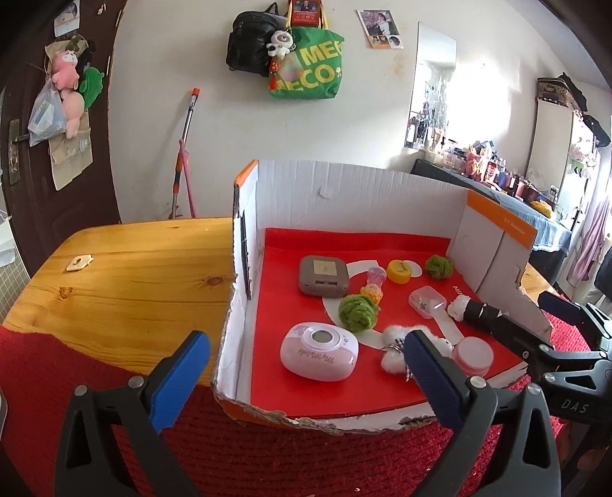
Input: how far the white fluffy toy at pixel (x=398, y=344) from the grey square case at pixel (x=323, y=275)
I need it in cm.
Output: 9.4 centimetres
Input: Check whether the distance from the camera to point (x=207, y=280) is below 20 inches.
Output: yes
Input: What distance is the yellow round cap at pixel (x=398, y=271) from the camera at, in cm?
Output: 24.9 centimetres
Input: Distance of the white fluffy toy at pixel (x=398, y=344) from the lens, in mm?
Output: 159 millimetres
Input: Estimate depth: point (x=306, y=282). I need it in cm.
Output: 21.3 centimetres
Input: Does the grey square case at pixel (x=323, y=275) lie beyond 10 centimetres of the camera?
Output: yes
